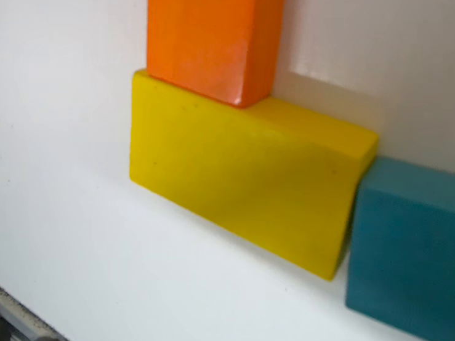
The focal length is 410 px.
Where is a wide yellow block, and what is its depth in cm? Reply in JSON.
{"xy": [264, 166], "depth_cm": 9.2}
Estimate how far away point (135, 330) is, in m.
0.154
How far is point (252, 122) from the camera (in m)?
0.090
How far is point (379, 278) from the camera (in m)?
0.086
